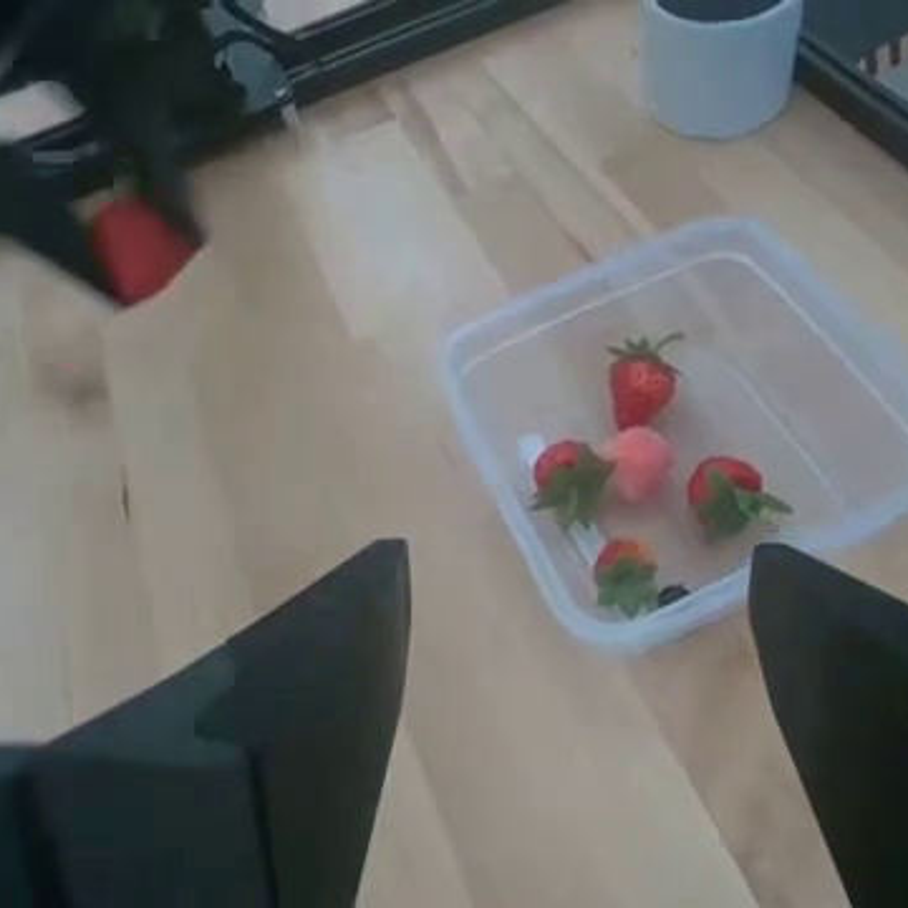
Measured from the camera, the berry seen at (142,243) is 28.1cm away.
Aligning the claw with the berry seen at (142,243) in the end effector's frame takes 13.9cm to the left and 2.5cm up.
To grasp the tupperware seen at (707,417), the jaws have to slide right.
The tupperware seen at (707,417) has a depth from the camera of 39.9cm.
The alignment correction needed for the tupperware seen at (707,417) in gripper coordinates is 8.4cm to the right and 6.7cm down.
